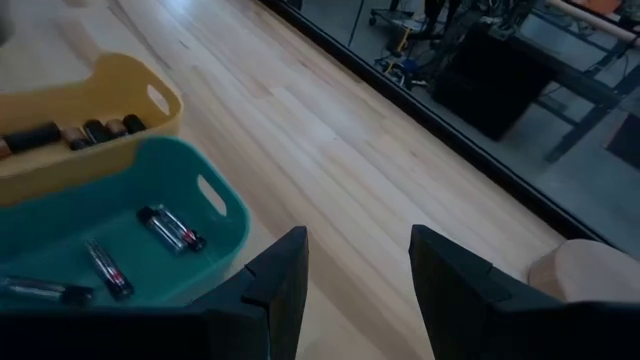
To drag the small battery located at [118, 285] toward the centre of the photo, which way should it be pulled, left or right?
right

With the camera held level facing north, which way from centre lies the teal tray located at [47, 225], west or east?
west

